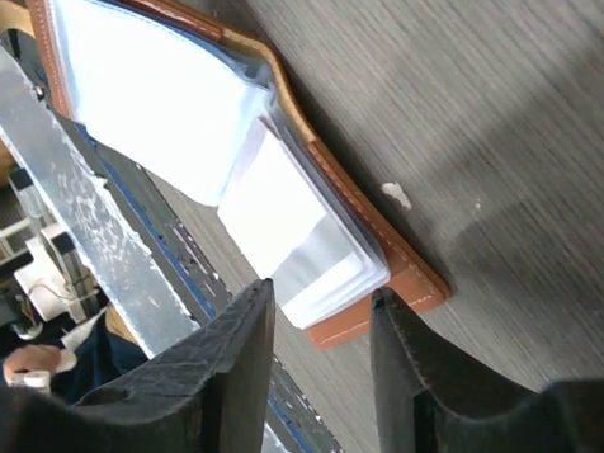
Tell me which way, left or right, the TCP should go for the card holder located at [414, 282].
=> right
